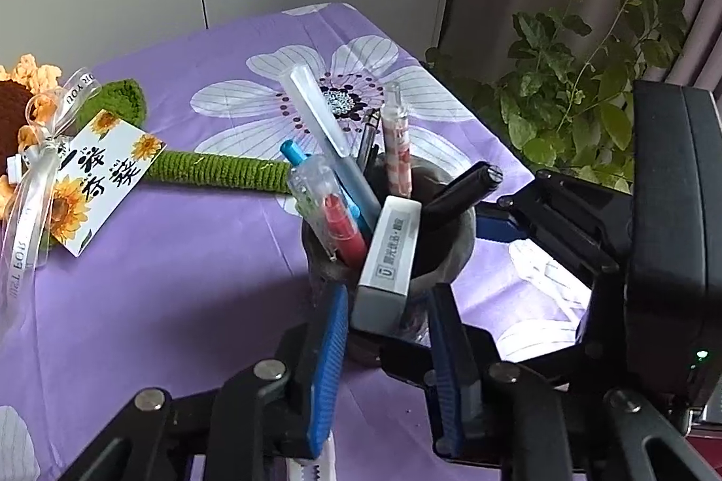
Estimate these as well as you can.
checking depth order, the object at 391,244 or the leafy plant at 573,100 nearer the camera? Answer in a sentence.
Looking at the object at 391,244 and the leafy plant at 573,100, what sits nearer the lens is the object at 391,244.
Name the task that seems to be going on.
Handling items in a pen holder
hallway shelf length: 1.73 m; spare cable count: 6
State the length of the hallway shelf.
1.73 m
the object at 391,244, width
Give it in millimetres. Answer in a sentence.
The real width of the object at 391,244 is roughly 16 mm.
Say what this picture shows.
Black gripper jaws reach toward a dark holder full of pens on a purple flowered tablecloth, with a crocheted flower and a leafy plant nearby.
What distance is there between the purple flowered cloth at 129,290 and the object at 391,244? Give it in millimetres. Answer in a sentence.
The straight-line distance between the purple flowered cloth at 129,290 and the object at 391,244 is 194 mm.
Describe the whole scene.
A table is covered with a purple cloth printed with large white flowers, and a dark holder with pens and a grey and white block-shaped item stands on it. Black gripper parts with blue pads come in from the bottom and right. A knitted flower with a ribbon and a sunflower card lies at the left, and green leaves show at the upper right.
